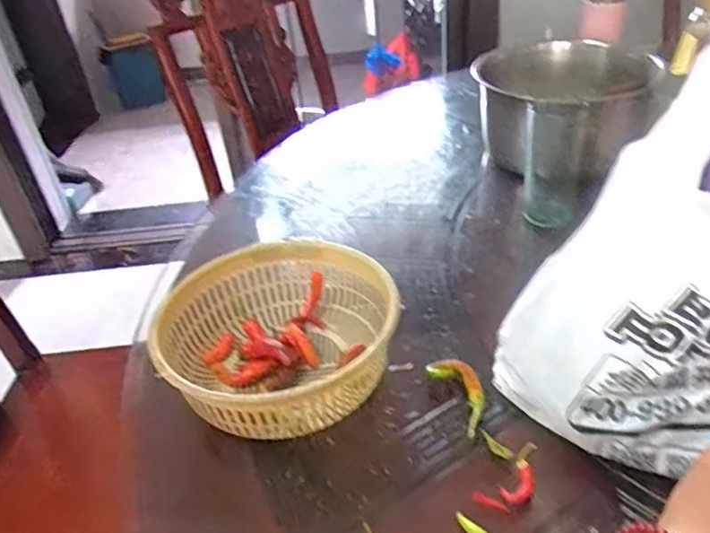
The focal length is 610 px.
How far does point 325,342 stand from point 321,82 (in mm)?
1528

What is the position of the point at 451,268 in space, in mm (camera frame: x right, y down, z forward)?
(102, 2, 642)

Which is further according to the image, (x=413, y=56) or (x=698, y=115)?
(x=413, y=56)

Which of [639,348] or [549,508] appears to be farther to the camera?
[549,508]

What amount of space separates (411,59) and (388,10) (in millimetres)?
224

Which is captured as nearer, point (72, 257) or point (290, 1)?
point (290, 1)

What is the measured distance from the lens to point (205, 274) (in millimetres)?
556

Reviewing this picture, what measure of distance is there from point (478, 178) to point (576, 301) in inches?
17.87

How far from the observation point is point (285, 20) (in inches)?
66.94

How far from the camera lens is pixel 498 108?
83.8 cm

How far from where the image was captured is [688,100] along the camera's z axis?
0.333 m

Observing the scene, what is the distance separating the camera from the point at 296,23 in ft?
5.705

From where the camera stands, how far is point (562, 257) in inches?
16.58

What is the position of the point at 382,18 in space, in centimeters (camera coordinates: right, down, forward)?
(10.5, -94.9, 233.1)

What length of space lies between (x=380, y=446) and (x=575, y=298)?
0.183m

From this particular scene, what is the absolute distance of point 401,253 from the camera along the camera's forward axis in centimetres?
67.1

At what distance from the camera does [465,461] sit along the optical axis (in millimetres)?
450

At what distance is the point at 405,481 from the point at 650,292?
0.705 ft

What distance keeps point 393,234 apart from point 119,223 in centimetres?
194.7

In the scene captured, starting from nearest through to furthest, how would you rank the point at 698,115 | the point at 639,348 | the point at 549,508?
1. the point at 698,115
2. the point at 639,348
3. the point at 549,508

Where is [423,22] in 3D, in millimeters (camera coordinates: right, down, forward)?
(270, -957, 2390)

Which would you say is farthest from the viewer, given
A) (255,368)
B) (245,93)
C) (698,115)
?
(245,93)

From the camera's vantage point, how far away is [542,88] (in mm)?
838
